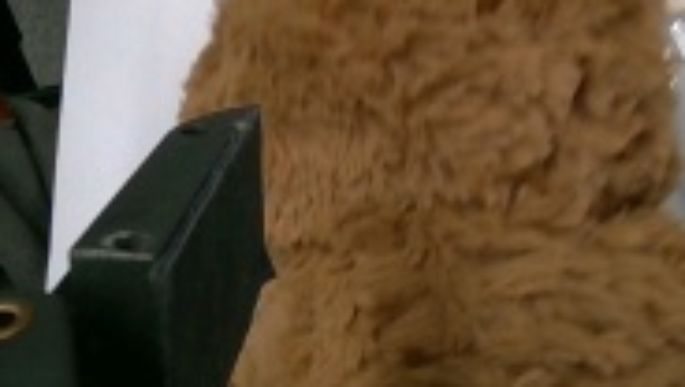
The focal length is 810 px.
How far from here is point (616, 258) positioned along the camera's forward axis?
172 mm

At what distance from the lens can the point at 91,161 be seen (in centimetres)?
31.7

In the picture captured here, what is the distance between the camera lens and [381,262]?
17.2 cm

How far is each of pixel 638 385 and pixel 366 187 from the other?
0.221ft

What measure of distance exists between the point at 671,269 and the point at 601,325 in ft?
0.084

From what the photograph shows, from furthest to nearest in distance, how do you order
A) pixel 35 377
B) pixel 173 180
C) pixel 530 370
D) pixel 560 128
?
pixel 560 128 > pixel 530 370 > pixel 173 180 > pixel 35 377

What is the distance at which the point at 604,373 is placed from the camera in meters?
0.154

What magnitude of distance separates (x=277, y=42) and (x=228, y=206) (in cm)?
10.2

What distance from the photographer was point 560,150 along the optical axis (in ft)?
0.587

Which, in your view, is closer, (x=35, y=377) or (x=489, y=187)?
(x=35, y=377)

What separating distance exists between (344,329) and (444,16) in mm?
70

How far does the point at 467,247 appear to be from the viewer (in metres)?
0.169

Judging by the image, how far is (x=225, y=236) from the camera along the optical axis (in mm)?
87

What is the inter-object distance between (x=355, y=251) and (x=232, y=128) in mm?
83

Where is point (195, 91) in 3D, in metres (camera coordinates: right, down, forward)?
(-0.037, -0.027, 0.209)

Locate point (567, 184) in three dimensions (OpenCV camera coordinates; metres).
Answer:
(0.050, -0.002, 0.178)

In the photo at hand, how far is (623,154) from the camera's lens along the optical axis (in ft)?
0.603

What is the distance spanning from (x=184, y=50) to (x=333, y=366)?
0.199 m

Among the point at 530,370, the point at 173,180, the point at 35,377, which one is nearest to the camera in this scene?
the point at 35,377

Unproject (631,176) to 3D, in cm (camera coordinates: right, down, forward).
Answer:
(6.7, -0.4, 18.4)

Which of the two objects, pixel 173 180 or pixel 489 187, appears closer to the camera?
pixel 173 180

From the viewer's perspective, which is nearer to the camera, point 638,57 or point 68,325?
point 68,325

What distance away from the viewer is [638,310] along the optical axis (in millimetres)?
162
